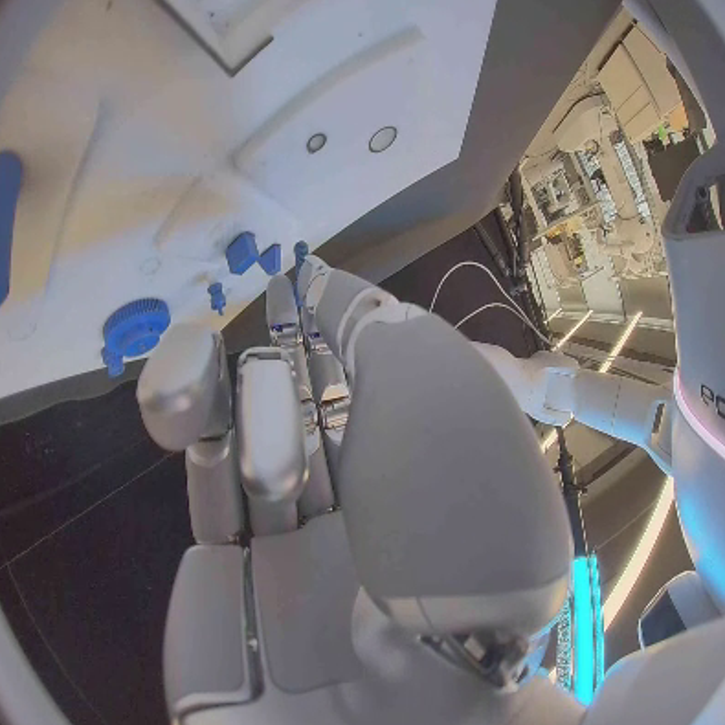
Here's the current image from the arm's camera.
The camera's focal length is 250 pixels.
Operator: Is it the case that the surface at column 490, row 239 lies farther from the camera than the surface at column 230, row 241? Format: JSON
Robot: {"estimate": true}
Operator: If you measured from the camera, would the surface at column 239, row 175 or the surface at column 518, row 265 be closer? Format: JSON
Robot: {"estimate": "surface at column 239, row 175"}
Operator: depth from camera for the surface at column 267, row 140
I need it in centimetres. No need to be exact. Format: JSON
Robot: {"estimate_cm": 11}
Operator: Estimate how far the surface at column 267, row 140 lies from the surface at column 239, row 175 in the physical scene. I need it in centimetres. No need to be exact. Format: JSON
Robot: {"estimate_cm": 2}
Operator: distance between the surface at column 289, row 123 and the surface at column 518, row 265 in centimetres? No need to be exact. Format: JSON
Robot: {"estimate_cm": 69}
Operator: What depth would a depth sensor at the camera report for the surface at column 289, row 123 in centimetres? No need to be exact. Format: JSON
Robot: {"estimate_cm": 10}
